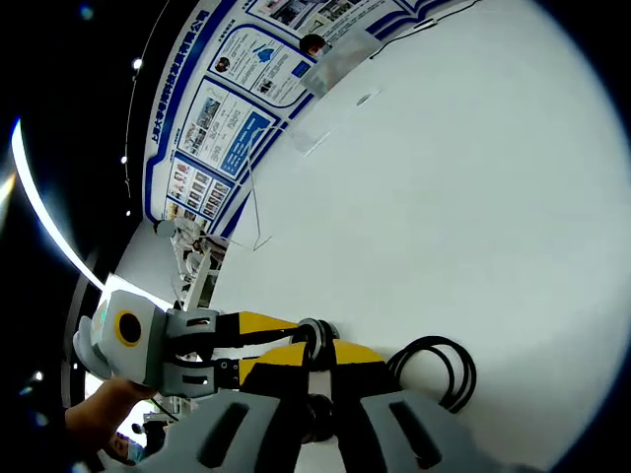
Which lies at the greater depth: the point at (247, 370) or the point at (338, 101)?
Looking at the point at (247, 370) and the point at (338, 101), the one further back is the point at (338, 101).
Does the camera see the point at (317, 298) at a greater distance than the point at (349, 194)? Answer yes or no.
no
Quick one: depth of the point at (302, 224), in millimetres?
The distance between the lens and the point at (302, 224) is 293 millimetres.
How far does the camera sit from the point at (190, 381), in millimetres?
The estimated depth of the point at (190, 381) from the camera is 114 millimetres.
